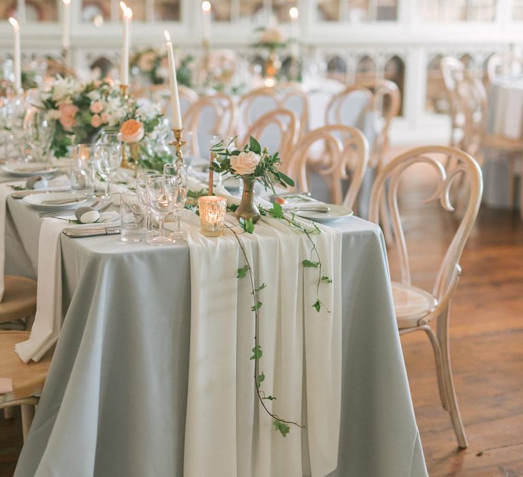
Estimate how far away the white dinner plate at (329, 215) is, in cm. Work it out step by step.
Edge pixels: (296, 213), (352, 211)
Real size: about 14.3 cm
Size in the image = sqrt((352 - 296)^2 + (213 - 211)^2) = 56 px
Focal length: about 770 px
Depth = focal length * real size / size in the image = 770 * 14.3 / 56 = 196.6 cm
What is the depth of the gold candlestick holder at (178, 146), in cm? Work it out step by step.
Edge pixels: (177, 129), (177, 164)
Real size: about 9.5 cm
Size in the image = 164 - 129 = 35 px
Depth = focal length * real size / size in the image = 770 * 9.5 / 35 = 209.0 cm
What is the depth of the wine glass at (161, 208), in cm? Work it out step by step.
Edge pixels: (162, 174), (162, 244)
Real size: about 15.8 cm
Size in the image = 244 - 174 = 70 px
Depth = focal length * real size / size in the image = 770 * 15.8 / 70 = 173.8 cm
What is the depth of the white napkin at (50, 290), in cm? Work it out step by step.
Edge pixels: (62, 219), (33, 361)
Real size: about 34.6 cm
Size in the image = sqrt((62 - 33)^2 + (361 - 219)^2) = 145 px
Depth = focal length * real size / size in the image = 770 * 34.6 / 145 = 183.7 cm
